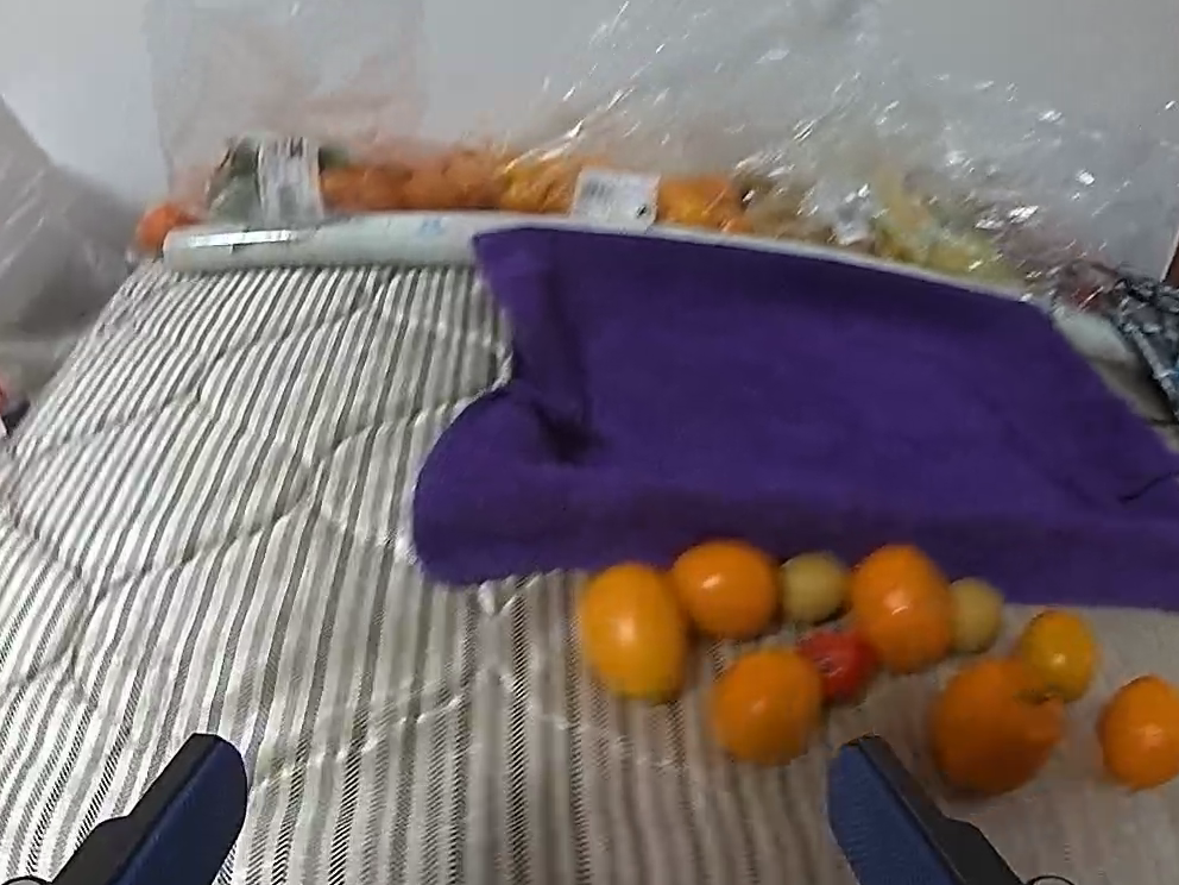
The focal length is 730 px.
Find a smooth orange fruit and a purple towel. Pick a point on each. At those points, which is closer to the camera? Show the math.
Smooth orange fruit: pixel (634, 636), depth ≈ 20.8 cm
Purple towel: pixel (686, 395), depth ≈ 32.1 cm
Compare the depths: 20.8 < 32.1
Closer to the camera: smooth orange fruit
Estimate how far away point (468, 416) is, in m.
0.249
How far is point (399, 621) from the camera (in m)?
0.236
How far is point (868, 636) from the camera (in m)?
0.212
